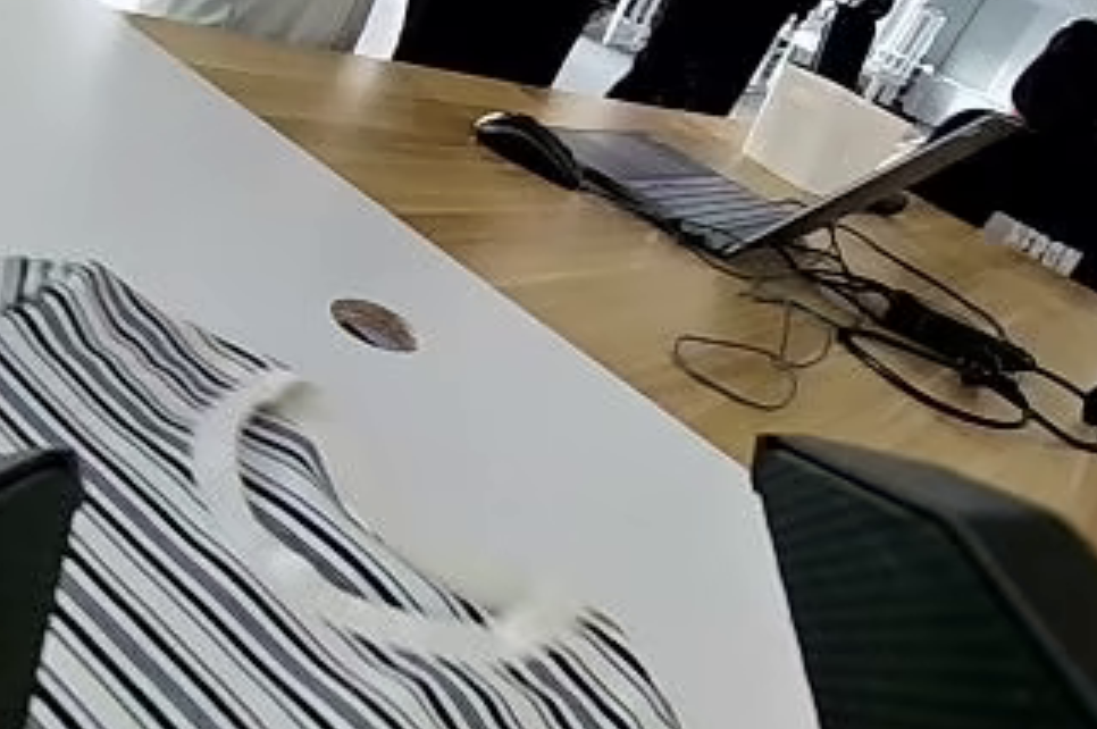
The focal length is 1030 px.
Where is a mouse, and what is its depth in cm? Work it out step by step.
Location: (516, 137)
Endpoints: (482, 117), (581, 172)
Apparent size = √((581 - 482)² + (172 - 117)²) = 113 px
True size ≈ 8.9 cm
Distance = focal length · true size / apparent size = 1030 · 8.9 / 113 = 81.1 cm
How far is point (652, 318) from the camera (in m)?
0.63
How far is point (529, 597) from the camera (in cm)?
34.1
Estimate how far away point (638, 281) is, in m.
0.69
